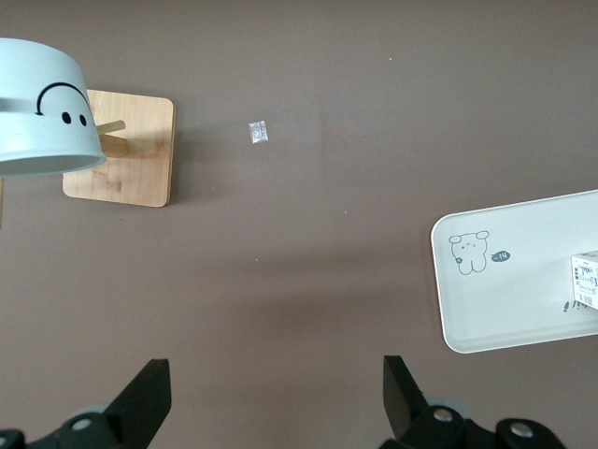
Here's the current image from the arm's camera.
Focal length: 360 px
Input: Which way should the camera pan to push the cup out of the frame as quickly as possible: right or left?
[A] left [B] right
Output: B
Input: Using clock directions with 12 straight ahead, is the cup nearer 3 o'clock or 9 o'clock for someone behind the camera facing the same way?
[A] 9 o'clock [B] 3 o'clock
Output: A
